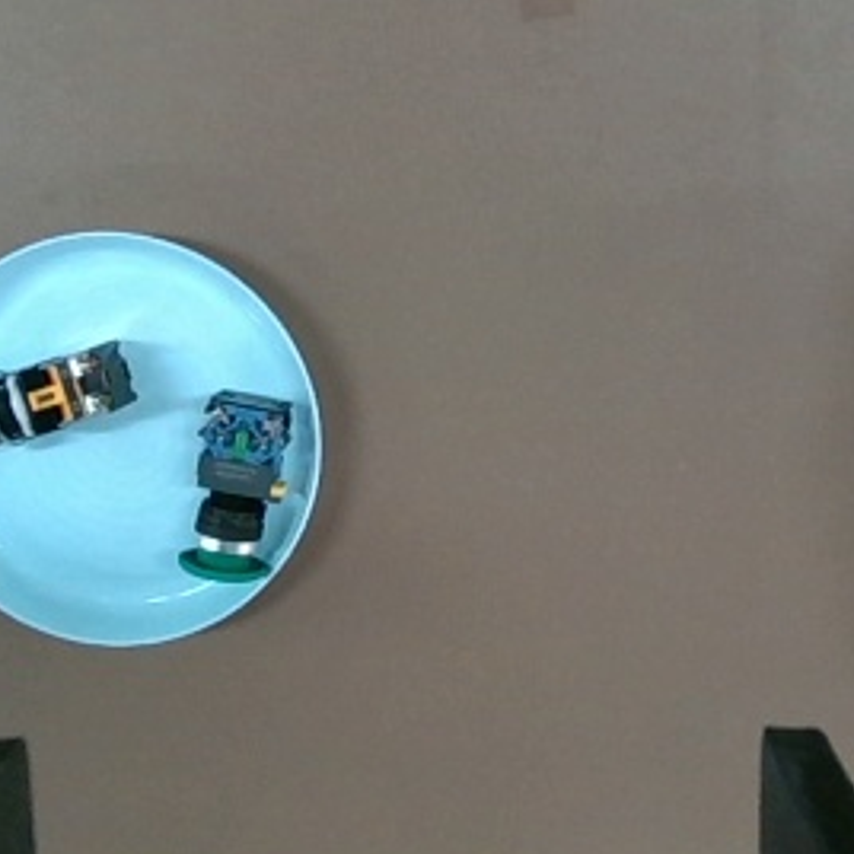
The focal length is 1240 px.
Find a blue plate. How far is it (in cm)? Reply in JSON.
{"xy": [65, 530], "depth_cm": 56.5}
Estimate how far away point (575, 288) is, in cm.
54.8
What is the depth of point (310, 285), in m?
0.552
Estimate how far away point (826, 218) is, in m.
0.541
